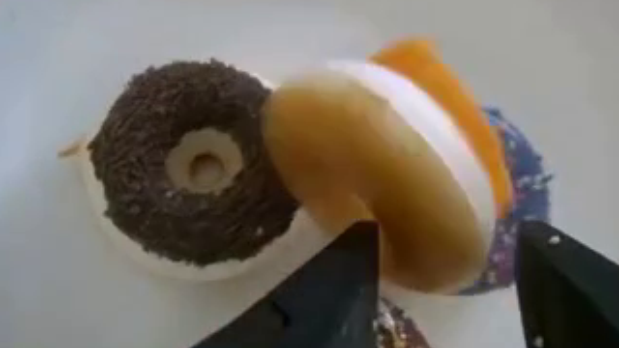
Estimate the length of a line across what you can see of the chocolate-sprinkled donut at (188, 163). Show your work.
True size ≈ 4.4 cm
Edge pixels: (164, 66), (214, 263)
Size in pixels = √((214 - 164)² + (263 - 66)²) = 203 px
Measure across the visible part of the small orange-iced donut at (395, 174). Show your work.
True size ≈ 4.5 cm
Edge pixels: (323, 69), (480, 271)
Size in pixels = √((480 - 323)² + (271 - 69)²) = 256 px
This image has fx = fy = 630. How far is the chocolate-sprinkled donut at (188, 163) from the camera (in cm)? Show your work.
Depth = focal length · true size / size in pixels = 630 · 4.4 / 203 = 13.7 cm
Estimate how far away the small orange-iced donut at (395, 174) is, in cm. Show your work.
Depth = focal length · true size / size in pixels = 630 · 4.5 / 256 = 11.1 cm
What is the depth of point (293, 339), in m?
0.066
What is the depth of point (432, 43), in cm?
18.1
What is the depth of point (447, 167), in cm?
10.5
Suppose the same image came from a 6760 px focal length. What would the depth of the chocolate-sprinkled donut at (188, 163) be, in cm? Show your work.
Depth = focal length · true size / size in pixels = 6760 · 4.4 / 203 = 146.5 cm
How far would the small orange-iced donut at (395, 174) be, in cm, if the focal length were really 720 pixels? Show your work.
Depth = focal length · true size / size in pixels = 720 · 4.5 / 256 = 12.7 cm
